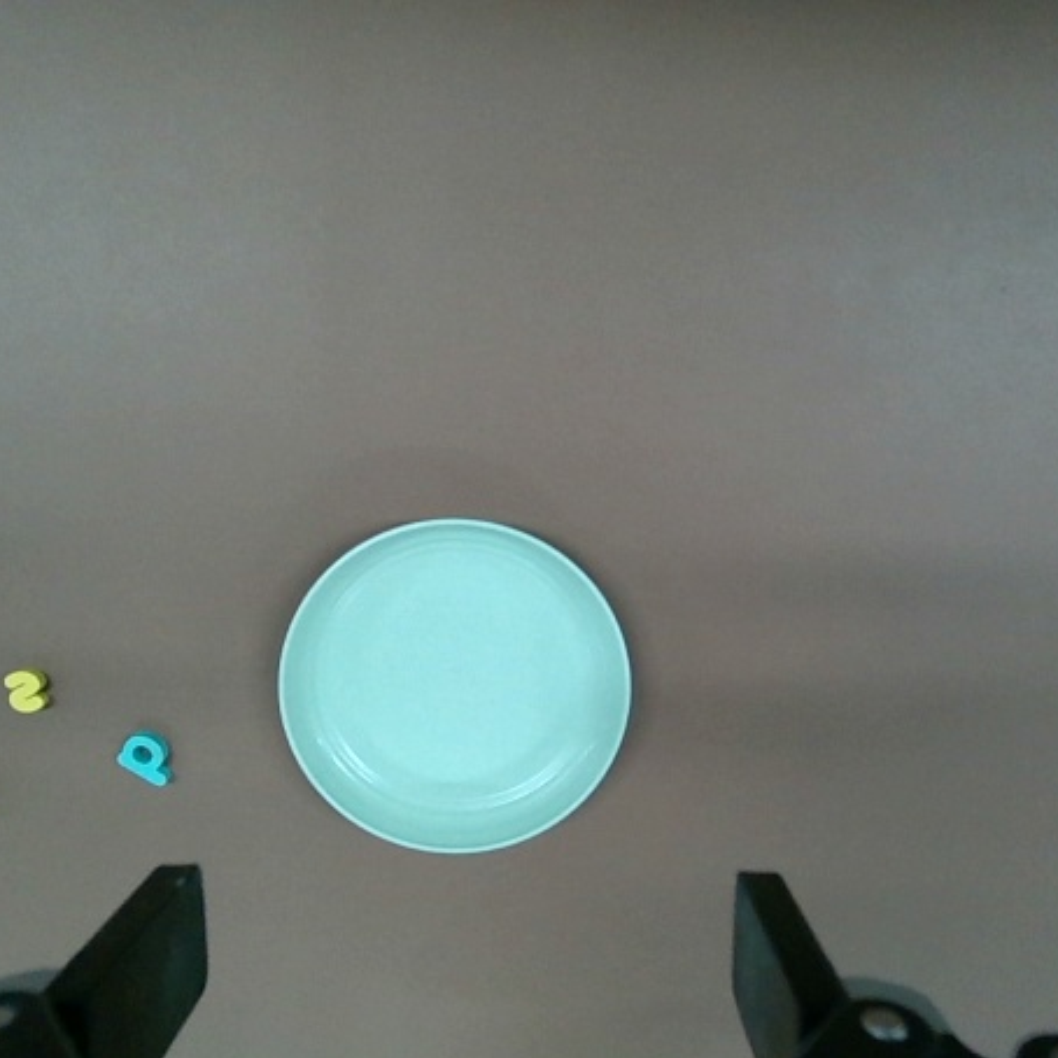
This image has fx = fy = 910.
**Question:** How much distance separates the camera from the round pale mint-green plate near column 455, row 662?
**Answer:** 52.8 centimeters

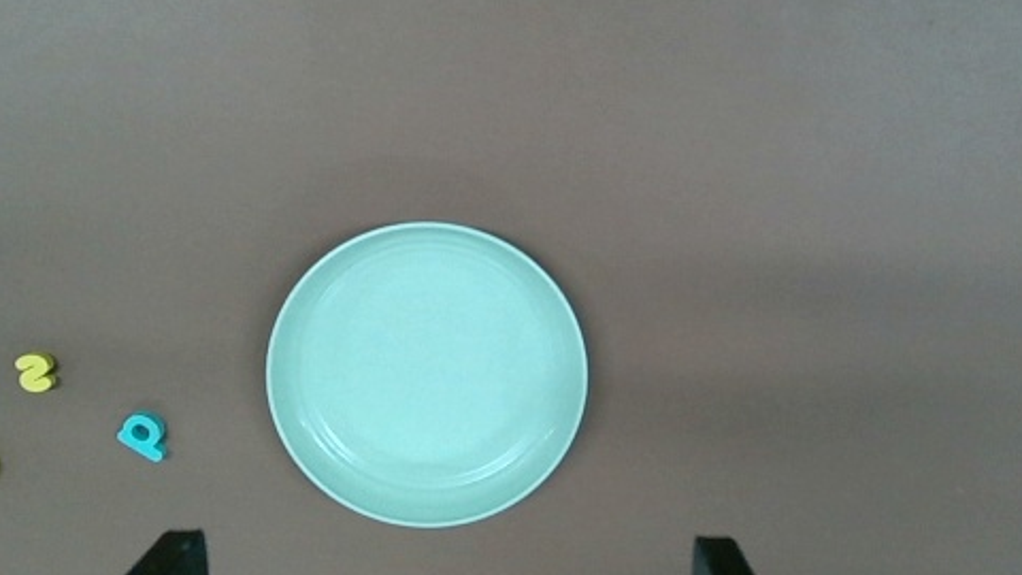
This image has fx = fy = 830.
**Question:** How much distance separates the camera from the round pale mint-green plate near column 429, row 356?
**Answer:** 53.0 centimeters

